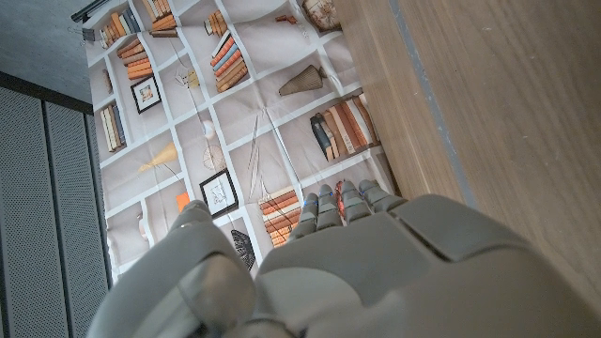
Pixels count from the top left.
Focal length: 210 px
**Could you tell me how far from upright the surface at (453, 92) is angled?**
Approx. 90 degrees

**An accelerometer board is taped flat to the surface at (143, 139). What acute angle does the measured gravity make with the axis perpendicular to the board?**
Approx. 87 degrees

